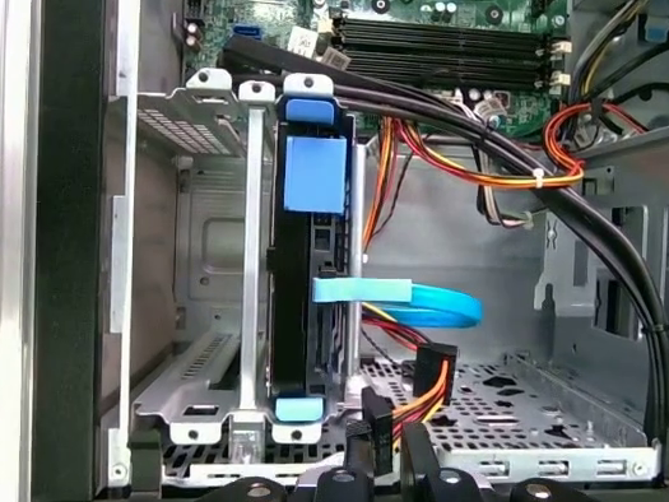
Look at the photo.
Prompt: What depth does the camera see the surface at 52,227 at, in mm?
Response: Roughly 156 millimetres.

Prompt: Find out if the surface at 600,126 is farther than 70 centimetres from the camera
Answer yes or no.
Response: No.

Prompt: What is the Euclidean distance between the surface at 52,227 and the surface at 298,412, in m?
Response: I get 0.099 metres.

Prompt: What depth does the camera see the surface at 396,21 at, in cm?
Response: 31.5 centimetres, roughly.

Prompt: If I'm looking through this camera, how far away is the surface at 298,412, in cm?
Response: Somewhere near 17.6 centimetres.

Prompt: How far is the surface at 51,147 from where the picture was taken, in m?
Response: 0.155 metres or so.

